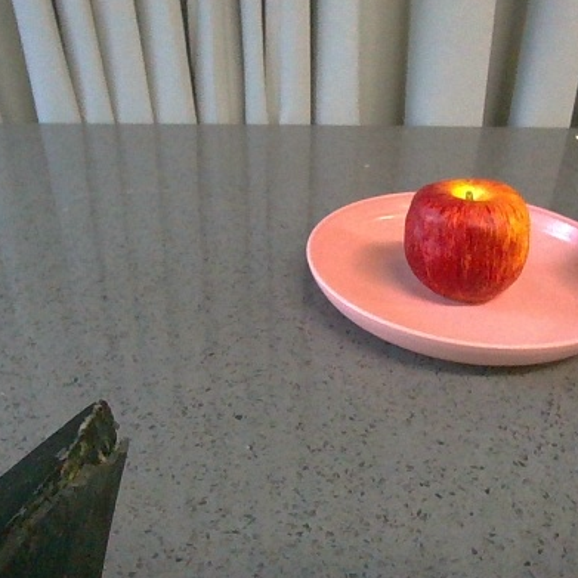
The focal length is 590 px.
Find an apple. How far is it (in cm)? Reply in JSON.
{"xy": [469, 238], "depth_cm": 31.2}
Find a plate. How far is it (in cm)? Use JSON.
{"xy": [373, 284], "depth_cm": 36.8}
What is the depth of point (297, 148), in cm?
63.4
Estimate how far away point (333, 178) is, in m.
0.560
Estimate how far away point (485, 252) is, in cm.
31.4
